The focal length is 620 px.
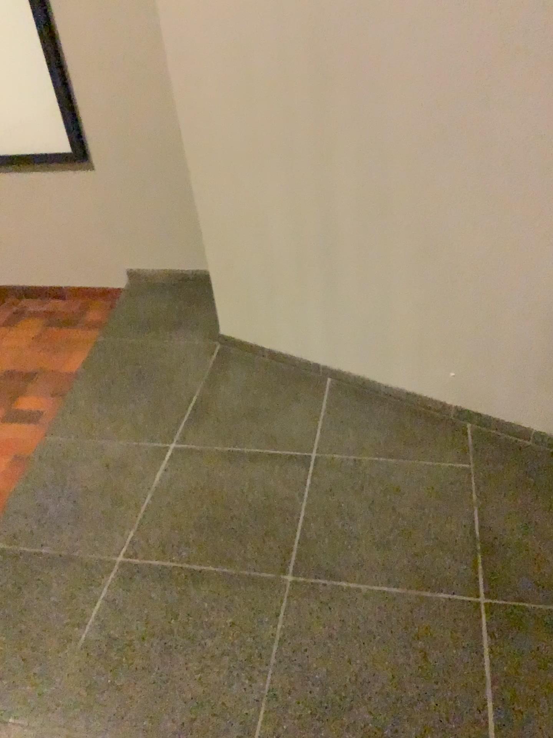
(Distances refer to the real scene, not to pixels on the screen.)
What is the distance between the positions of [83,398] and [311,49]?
1.75 metres

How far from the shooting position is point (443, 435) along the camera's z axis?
2.38 meters

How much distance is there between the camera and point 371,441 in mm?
2402

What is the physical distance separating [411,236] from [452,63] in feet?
1.86

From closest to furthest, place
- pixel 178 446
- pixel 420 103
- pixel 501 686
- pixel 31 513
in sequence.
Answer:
pixel 501 686
pixel 420 103
pixel 31 513
pixel 178 446

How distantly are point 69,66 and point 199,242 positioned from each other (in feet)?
3.58

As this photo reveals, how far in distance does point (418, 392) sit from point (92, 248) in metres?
2.20

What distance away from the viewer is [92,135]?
3.25 meters

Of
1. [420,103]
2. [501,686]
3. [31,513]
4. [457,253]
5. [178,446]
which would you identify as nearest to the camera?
[501,686]

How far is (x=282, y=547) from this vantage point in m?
2.04

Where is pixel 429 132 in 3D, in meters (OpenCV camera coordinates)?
(0.48, -0.71, 1.91)

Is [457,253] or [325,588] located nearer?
[325,588]

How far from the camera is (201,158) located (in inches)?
99.1

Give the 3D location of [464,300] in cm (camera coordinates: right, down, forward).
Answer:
(66, -22, 216)

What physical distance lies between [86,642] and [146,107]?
2.47 m

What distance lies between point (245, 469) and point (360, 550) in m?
0.56

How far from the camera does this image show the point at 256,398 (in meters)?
2.69

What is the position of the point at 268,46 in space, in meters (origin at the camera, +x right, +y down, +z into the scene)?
(-0.02, -1.05, 2.06)

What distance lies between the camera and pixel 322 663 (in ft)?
5.59

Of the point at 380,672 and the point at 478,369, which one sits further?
the point at 478,369

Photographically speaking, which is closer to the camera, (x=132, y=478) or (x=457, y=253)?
(x=457, y=253)

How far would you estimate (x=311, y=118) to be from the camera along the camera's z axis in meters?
2.11

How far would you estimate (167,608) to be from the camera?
1.89m
